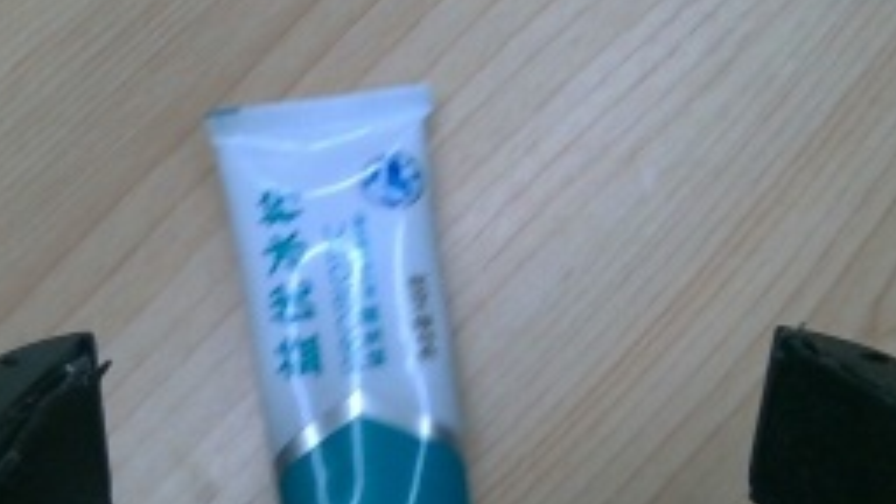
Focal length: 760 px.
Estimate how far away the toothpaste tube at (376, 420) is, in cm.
13.8
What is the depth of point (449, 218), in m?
0.159
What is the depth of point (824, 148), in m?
0.151
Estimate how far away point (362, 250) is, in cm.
14.4
